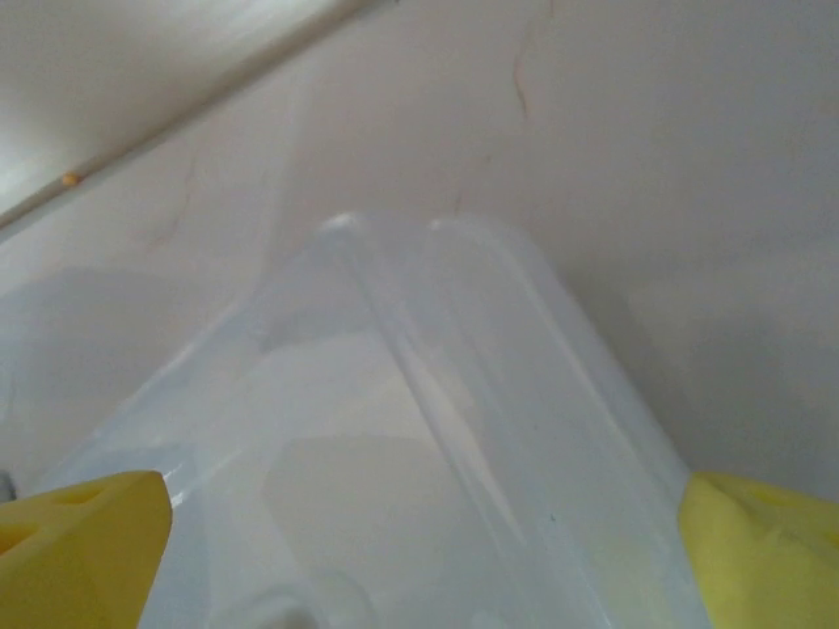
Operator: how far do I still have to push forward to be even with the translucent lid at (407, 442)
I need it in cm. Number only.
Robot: 11.0
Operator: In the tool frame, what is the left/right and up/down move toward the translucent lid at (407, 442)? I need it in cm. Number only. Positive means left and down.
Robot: [0.7, 8.1]
